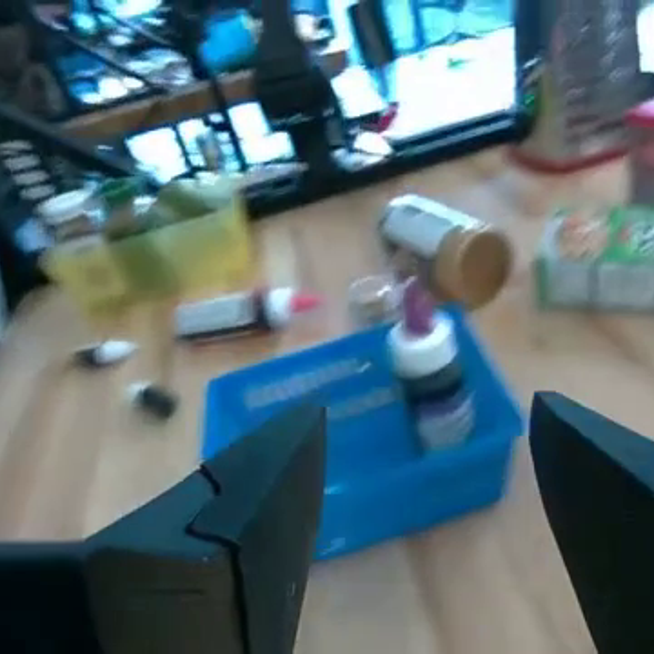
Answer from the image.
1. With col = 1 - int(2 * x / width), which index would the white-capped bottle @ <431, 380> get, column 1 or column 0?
Column 0.
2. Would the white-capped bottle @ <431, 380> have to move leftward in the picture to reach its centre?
Yes.
